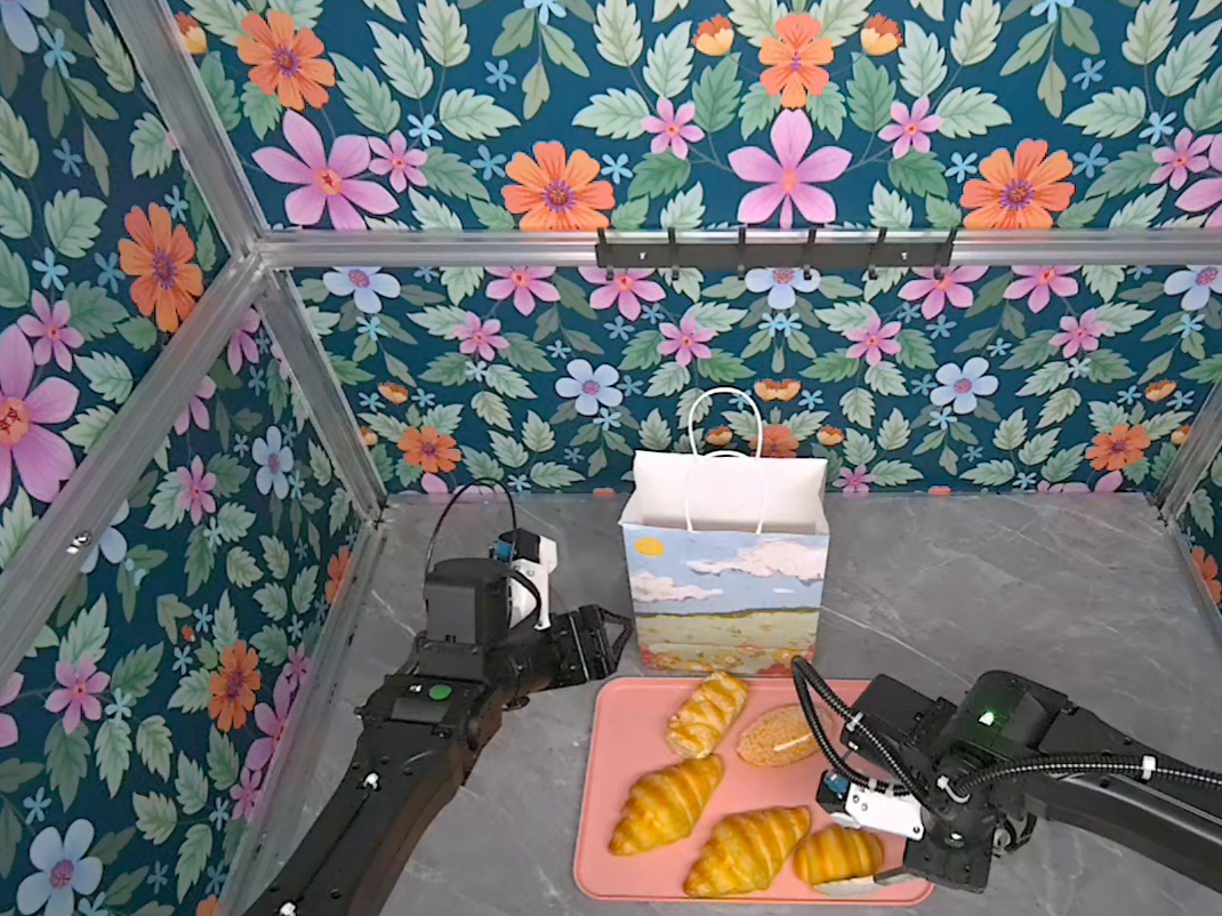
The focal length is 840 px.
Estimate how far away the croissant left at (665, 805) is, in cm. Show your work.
Endpoints: (608, 833), (722, 777)
True size ≈ 13.6 cm
Size in the image = √((722 − 608)² + (833 − 777)²) = 127 px
Depth = focal length × true size ÷ size in the image = 840 × 13.6 ÷ 127 = 90.0 cm
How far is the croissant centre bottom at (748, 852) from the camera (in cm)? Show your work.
Endpoints: (743, 810), (752, 893)
True size ≈ 8.3 cm
Size in the image = √((752 − 743)² + (893 − 810)²) = 83 px
Depth = focal length × true size ÷ size in the image = 840 × 8.3 ÷ 83 = 84.0 cm
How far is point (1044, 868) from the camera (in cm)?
89.5
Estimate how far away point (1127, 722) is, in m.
1.01
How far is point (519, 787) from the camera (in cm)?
95.8
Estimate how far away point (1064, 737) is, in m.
0.53
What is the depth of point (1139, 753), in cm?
50.8
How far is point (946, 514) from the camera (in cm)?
123.3
